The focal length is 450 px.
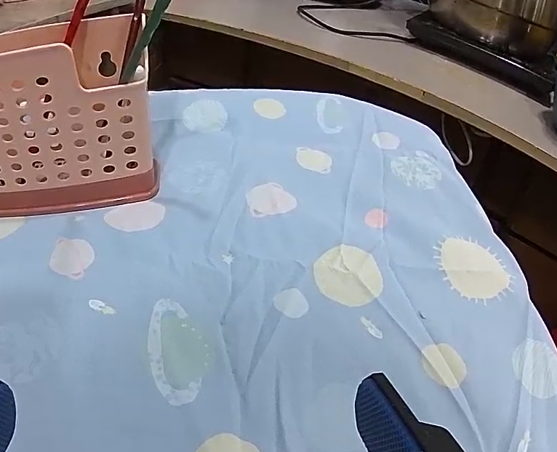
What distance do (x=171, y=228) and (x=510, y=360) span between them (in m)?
0.27

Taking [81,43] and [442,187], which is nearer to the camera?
[81,43]

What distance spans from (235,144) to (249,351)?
228 mm

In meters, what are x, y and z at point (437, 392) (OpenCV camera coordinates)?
(0.102, 0.099, 0.255)

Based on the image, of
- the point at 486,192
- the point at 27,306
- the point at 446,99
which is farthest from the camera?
the point at 486,192

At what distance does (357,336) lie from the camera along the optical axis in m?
0.28

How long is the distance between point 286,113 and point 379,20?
0.53 m

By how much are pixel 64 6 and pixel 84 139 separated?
554 millimetres

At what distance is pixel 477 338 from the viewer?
28.8 cm

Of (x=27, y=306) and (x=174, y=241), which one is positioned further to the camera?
(x=174, y=241)

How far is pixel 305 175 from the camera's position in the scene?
40.8cm

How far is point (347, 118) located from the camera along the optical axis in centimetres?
48.8

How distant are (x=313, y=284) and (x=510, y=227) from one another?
55.9 cm

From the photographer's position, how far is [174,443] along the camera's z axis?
0.716ft

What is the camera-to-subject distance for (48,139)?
1.016ft

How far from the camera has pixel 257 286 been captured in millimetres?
306

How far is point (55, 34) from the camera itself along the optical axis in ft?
1.02

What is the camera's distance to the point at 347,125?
18.89 inches

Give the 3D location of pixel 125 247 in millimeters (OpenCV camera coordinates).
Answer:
(-113, 15, 322)

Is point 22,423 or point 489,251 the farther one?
point 489,251

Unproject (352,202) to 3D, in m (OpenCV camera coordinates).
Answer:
(0.064, -0.020, 0.384)

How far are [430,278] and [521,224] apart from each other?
484 mm

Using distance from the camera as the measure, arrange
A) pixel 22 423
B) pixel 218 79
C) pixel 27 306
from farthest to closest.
pixel 218 79 > pixel 27 306 > pixel 22 423
